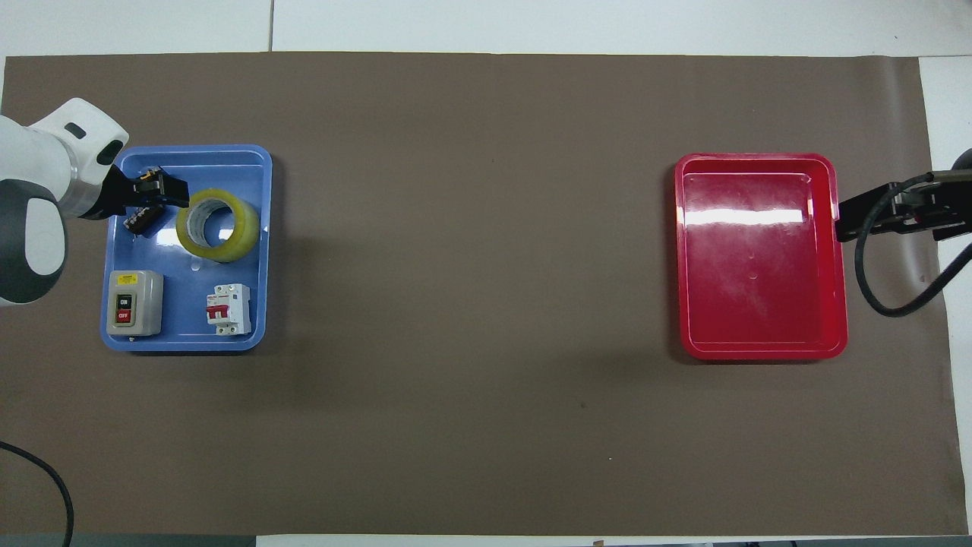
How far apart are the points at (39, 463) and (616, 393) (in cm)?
92.3
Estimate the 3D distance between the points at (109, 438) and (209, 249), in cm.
33.9
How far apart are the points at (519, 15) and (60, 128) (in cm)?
69.6
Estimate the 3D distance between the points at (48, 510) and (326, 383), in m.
0.469
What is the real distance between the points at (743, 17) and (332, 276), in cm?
83.7
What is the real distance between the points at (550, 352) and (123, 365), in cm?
69.1
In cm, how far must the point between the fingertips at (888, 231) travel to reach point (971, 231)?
5.8
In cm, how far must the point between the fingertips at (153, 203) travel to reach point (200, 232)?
10.5
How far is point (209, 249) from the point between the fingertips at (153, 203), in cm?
10.9
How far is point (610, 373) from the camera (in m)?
0.840
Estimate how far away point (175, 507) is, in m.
0.809
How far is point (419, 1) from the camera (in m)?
0.915
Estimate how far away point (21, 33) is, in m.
0.918
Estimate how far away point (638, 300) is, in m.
0.852
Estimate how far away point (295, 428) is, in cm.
83.0
